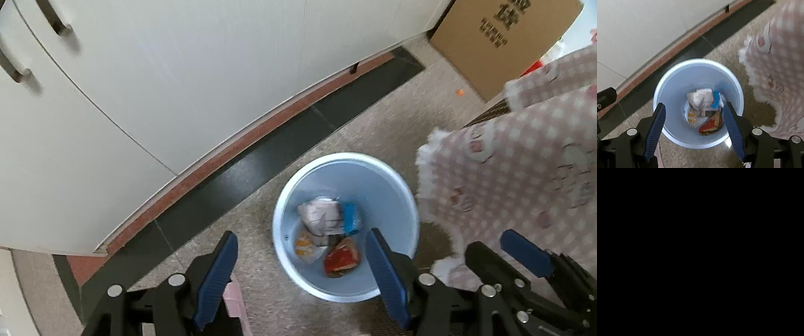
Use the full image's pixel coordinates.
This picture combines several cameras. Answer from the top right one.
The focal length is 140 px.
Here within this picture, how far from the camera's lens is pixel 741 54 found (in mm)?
324

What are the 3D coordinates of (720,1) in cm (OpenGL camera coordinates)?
(10.3, 41.0, -59.7)

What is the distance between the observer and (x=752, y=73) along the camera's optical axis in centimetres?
34.4

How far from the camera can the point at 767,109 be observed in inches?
22.21

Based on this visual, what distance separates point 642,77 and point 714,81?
15.81 inches

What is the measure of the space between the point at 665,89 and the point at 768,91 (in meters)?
0.29

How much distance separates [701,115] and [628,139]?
1.629ft

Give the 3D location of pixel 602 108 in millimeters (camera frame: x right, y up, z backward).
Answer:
(-99, -28, -114)

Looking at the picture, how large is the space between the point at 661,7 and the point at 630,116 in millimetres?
543

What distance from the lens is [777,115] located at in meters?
0.33

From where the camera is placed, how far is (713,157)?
0.55 m

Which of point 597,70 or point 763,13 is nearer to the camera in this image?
point 597,70

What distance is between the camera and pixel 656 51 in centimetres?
61.2

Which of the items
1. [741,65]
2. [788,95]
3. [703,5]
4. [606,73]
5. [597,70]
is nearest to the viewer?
[788,95]

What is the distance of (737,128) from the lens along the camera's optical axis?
8.5 cm

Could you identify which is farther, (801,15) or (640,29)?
(640,29)

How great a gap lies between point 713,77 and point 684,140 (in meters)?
0.22

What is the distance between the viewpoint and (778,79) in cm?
26.6

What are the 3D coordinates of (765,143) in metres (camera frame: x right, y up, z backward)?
(0.036, -0.034, -0.066)

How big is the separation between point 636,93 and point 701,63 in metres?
0.45

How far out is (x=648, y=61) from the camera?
0.63m

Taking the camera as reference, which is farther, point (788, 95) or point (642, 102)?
point (642, 102)

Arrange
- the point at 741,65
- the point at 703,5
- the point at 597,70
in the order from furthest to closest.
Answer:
the point at 741,65 > the point at 703,5 > the point at 597,70
